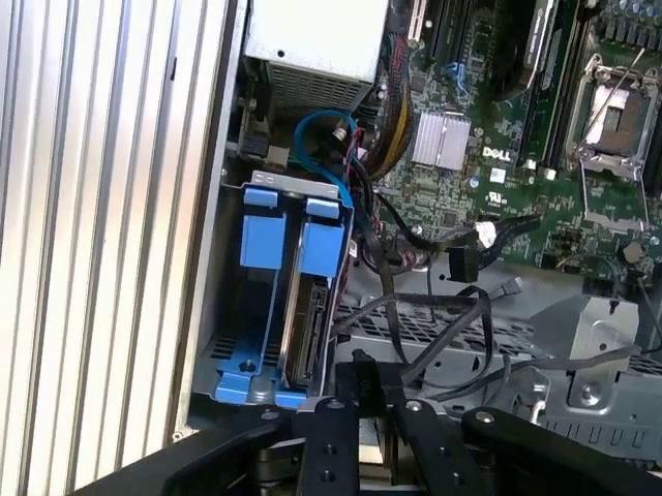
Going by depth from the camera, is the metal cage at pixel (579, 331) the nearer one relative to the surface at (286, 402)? no
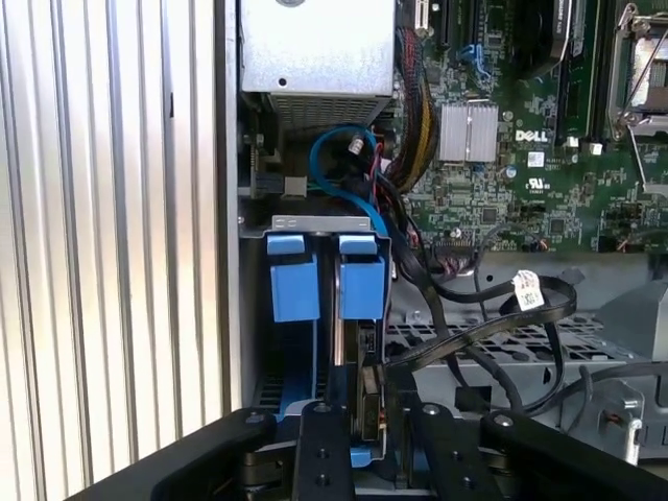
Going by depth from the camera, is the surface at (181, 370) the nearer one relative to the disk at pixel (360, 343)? no
